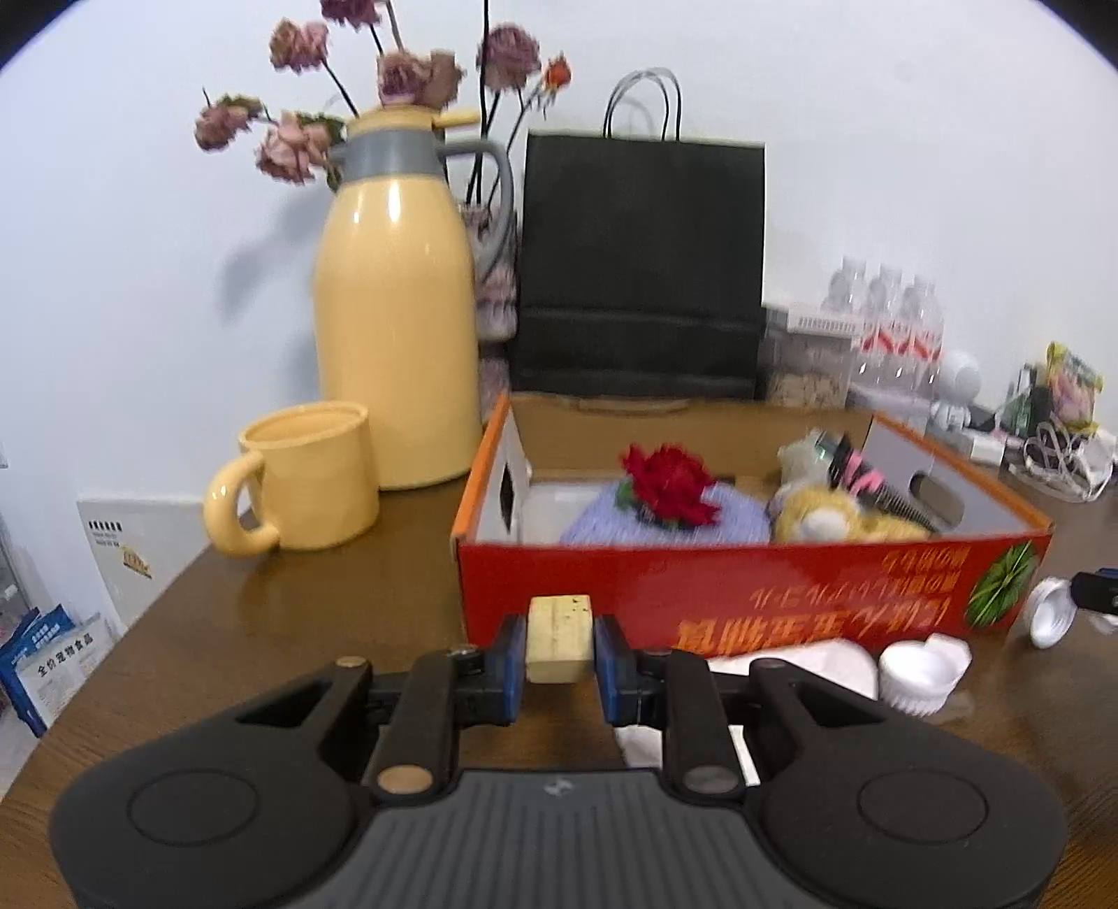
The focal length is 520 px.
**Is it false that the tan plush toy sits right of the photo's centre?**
no

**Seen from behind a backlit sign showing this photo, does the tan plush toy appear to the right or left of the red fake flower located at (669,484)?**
left

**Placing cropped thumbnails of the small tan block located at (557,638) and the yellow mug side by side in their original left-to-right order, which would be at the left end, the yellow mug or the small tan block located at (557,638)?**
the yellow mug

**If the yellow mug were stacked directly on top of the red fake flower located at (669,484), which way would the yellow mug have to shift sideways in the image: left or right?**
right

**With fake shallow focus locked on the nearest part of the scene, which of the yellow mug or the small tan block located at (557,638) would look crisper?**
the small tan block

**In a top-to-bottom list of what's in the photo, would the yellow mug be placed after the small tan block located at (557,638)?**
no

